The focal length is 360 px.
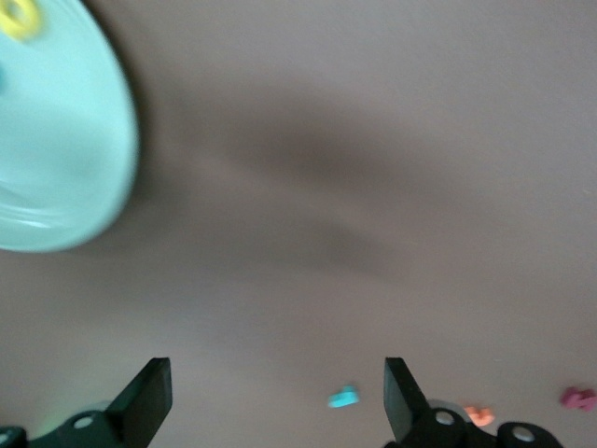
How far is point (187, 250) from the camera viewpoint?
27.9cm

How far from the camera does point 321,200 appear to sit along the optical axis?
0.832 feet

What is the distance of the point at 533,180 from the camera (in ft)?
0.782

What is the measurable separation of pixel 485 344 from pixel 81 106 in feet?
1.159

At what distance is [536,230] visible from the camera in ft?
0.834

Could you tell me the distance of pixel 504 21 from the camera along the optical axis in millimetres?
199

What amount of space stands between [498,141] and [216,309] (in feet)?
0.802

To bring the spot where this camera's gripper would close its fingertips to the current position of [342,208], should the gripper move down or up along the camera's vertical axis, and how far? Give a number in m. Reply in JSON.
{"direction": "up", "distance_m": 0.076}

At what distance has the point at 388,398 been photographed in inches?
5.61

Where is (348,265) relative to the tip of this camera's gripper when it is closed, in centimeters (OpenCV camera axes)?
(4.6, -3.4, 11.3)

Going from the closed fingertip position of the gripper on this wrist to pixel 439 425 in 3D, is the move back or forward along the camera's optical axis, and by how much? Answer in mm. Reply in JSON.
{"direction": "back", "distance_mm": 64}

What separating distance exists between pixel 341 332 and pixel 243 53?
0.225 metres

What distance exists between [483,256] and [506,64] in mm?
130

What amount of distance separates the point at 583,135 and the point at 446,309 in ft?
0.499

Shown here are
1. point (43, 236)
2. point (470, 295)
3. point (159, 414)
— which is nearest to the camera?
point (159, 414)

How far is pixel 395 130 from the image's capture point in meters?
0.229

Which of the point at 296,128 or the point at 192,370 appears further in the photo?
the point at 192,370

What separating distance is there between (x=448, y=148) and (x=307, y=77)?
0.101m

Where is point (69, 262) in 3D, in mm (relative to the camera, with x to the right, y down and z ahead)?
(-188, 28, 291)

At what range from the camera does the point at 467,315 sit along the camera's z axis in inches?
11.49

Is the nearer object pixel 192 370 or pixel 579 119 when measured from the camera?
pixel 579 119

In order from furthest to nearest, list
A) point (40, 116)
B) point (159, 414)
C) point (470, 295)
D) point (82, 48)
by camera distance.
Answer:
point (470, 295)
point (40, 116)
point (82, 48)
point (159, 414)

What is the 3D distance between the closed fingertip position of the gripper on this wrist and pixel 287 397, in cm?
21.2

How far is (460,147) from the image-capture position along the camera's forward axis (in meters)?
0.231

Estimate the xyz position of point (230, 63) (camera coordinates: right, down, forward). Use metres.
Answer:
(-0.042, -0.099, 0.216)

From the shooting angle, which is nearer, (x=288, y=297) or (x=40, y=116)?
(x=40, y=116)

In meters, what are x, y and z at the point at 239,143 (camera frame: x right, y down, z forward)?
(-0.041, -0.056, 0.238)
